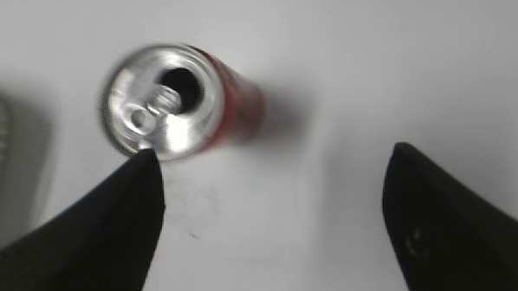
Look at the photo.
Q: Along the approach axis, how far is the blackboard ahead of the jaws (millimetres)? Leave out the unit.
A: Not in view
Q: Which way to the red can seen at 178,104 from the tool tip, left or right?
A: left
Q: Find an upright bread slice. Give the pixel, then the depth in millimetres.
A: Not in this picture
